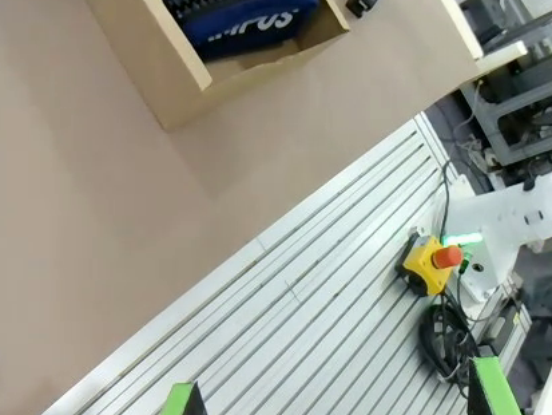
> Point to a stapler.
Not found
> Is the emergency-stop button less than 500 mm from the camera? Yes or no?
No
> Estimate depth: the spot at x=280, y=6. Give it in mm. Digits only.
482
> Find the depth of the box at x=142, y=28. Give it in mm. Digits only.
423
> Of the two, the spot at x=421, y=291 and the spot at x=516, y=335, which one is farther back?
spot at x=516, y=335
